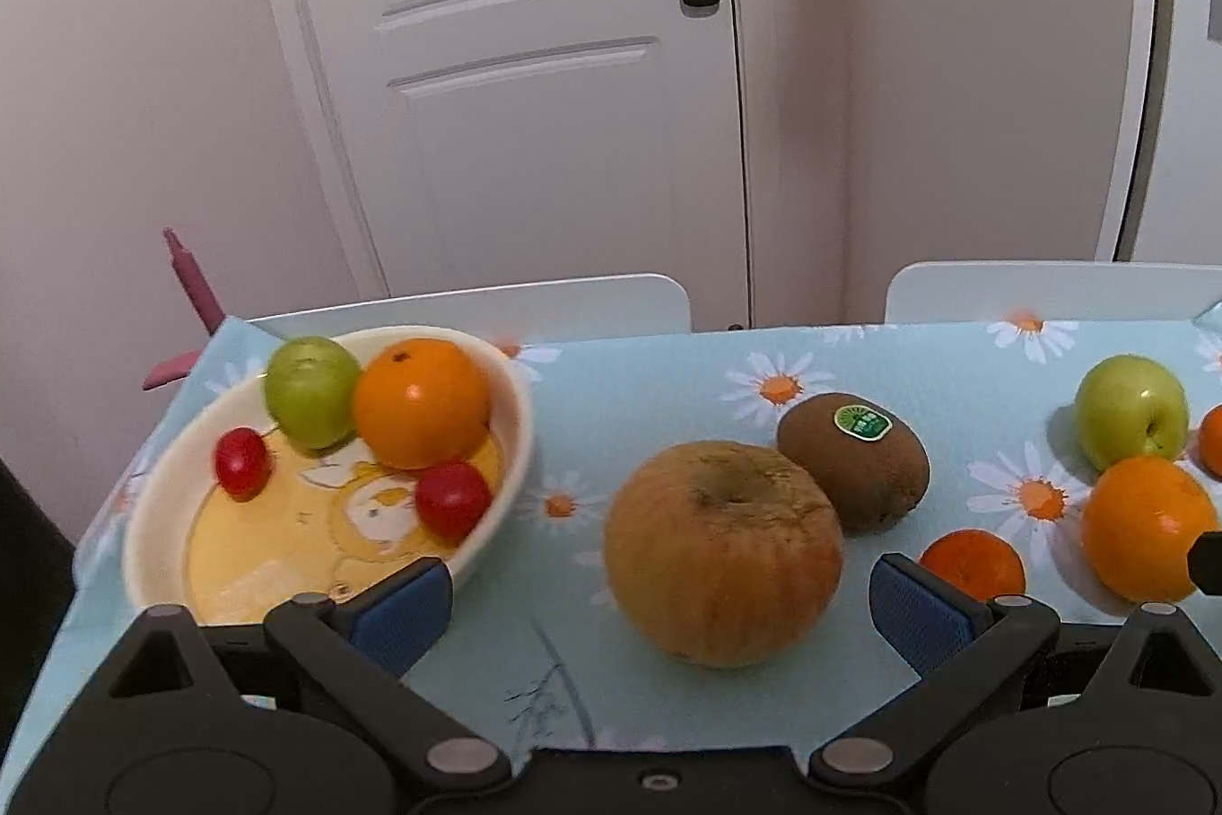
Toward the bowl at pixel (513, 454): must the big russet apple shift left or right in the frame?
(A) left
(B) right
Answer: (A) left
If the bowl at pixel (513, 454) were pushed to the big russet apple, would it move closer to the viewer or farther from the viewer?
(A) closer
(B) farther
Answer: (A) closer
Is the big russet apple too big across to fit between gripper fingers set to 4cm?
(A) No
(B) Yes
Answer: (B) Yes
